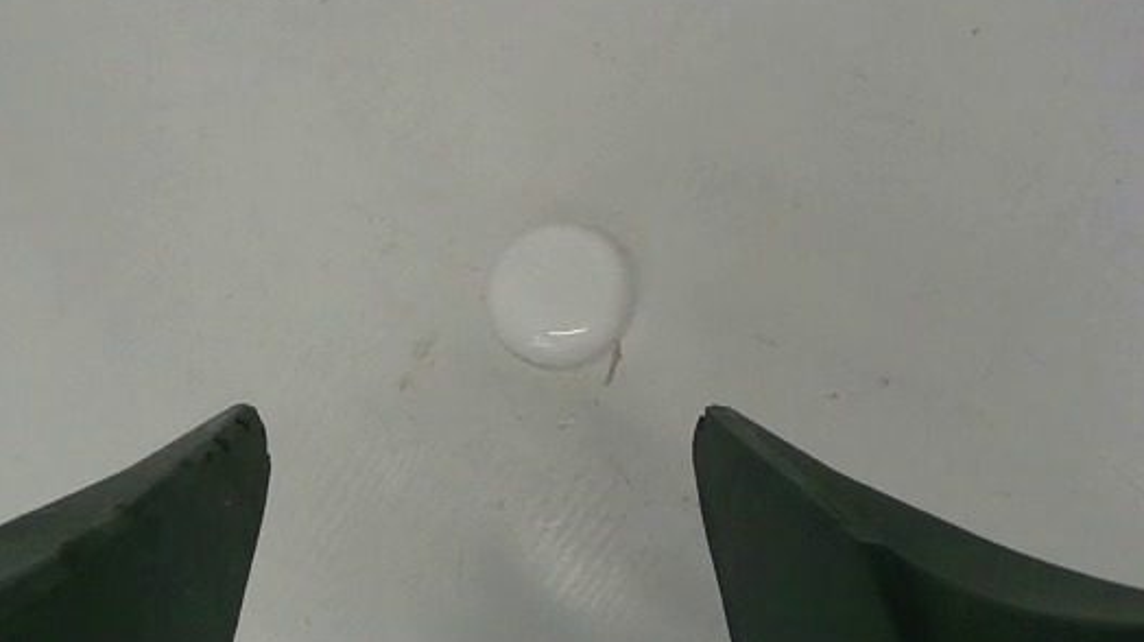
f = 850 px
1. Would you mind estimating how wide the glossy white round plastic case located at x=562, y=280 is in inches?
I'd put it at 1.9 in.
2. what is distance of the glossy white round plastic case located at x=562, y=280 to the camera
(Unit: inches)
The camera is 11.4 in from the glossy white round plastic case located at x=562, y=280.
